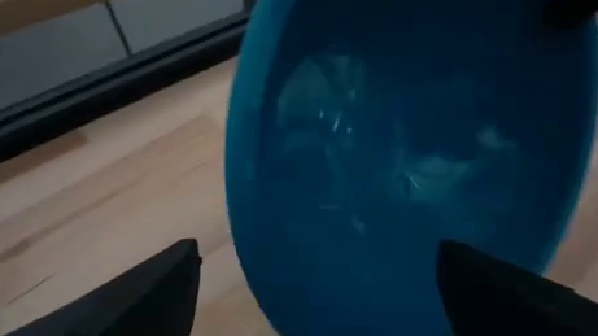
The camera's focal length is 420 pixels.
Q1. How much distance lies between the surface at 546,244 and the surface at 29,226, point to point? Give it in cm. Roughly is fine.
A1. 27 centimetres.

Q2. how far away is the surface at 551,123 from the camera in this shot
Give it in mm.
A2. 174 millimetres.

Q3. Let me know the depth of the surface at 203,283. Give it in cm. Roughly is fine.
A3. 23 centimetres.

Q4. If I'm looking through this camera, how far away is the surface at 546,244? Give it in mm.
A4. 175 millimetres.

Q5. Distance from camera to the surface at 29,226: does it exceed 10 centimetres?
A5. Yes.

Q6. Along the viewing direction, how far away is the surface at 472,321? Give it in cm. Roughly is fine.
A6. 9 centimetres.

